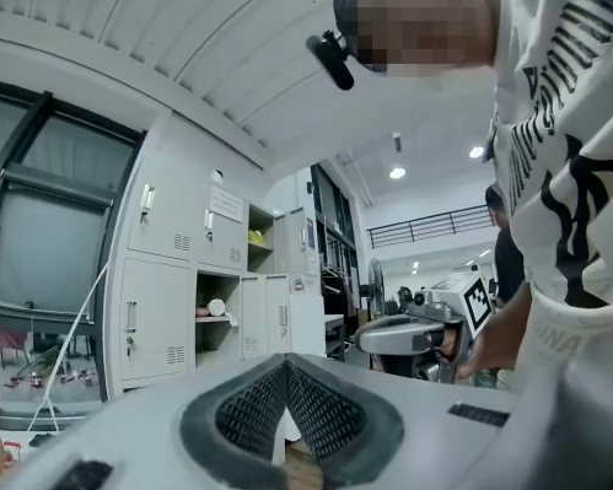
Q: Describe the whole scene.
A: A gripper with dark mesh-textured fingers fills the bottom of the view, with light-coloured lockers and a dark-framed window behind it. On the right, a person in a white shirt with black markings holds a grey device bearing a black-and-white square marker. Another person in dark clothing stands further back, below a railing and ceiling lights.
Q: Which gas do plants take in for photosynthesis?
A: Carbon dioxide
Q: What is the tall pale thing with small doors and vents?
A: It is a bank of metal lockers.
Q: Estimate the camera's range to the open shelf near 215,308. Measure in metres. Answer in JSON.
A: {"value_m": 0.84}
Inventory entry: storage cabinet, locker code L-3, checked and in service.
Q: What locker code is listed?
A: The listed locker code is L-3.
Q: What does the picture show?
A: A wide-angle view of a bright indoor room with metal lockers, a person in a patterned white shirt holding a device, and a gripper in the foreground.
